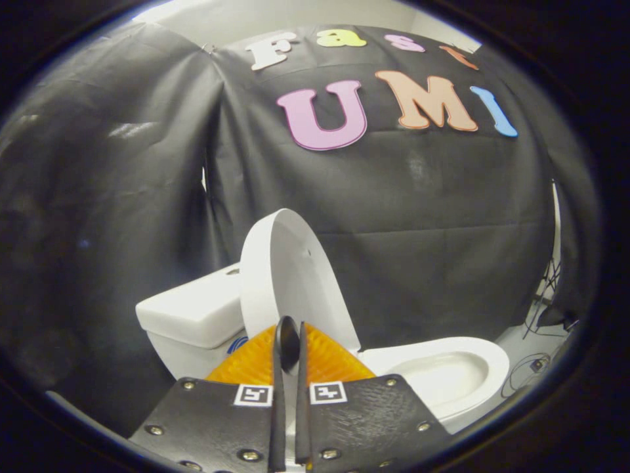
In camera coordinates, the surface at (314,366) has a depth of 86 millimeters.
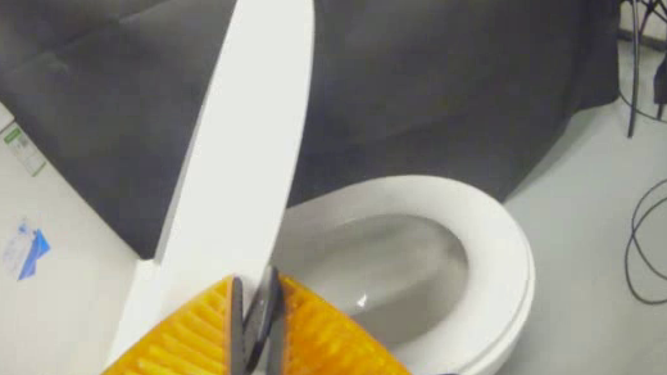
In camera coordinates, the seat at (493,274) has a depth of 332 millimeters.
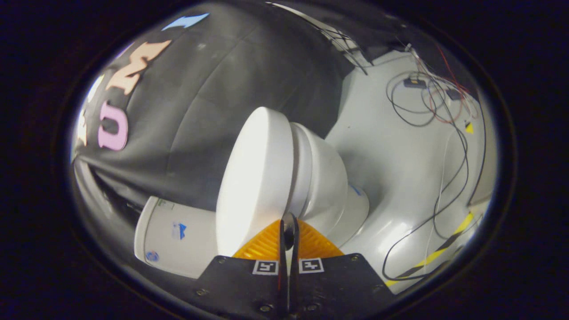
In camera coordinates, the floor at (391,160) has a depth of 368 millimeters.
